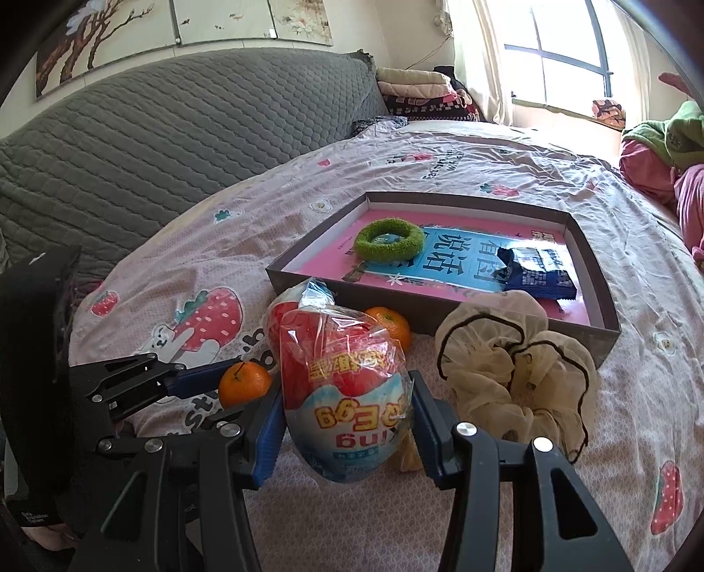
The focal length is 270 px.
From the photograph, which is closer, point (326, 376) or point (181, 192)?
point (326, 376)

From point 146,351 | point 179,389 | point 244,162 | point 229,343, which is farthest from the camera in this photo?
point 244,162

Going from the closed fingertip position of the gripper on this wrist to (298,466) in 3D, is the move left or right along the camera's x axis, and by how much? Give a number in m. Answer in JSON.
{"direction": "left", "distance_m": 0.031}

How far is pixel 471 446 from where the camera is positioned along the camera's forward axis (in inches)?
2.60

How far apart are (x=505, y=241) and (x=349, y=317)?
254 millimetres

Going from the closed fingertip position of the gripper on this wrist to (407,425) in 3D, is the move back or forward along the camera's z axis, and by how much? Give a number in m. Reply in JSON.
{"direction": "back", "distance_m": 0.032}

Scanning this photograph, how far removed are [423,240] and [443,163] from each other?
38.8cm

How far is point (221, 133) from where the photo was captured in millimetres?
658

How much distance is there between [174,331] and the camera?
25.7cm

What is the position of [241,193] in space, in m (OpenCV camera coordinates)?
(-0.266, -0.281, 0.585)

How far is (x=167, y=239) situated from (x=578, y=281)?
0.648 m

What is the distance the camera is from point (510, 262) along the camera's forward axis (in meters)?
0.206

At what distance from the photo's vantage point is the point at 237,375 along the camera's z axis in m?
0.150

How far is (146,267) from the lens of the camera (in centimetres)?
38.1

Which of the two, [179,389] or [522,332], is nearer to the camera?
[522,332]

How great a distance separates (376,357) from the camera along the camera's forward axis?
0.096 m

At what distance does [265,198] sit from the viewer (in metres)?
0.525

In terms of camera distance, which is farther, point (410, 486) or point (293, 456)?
point (293, 456)

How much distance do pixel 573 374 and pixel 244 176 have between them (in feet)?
3.090

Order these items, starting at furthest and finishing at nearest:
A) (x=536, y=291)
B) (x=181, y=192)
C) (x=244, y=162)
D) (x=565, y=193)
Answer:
(x=244, y=162) → (x=181, y=192) → (x=565, y=193) → (x=536, y=291)

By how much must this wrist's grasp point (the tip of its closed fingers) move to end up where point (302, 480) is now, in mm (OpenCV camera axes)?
(-28, 64, 3)

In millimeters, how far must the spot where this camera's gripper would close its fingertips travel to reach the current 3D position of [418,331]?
87

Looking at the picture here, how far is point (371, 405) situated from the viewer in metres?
0.087

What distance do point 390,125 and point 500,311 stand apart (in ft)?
3.739

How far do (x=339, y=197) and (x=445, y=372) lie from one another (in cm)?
38.5

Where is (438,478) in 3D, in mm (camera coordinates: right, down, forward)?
(26, 49, 64)

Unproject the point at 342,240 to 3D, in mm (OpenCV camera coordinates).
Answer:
(-8, -84, 331)
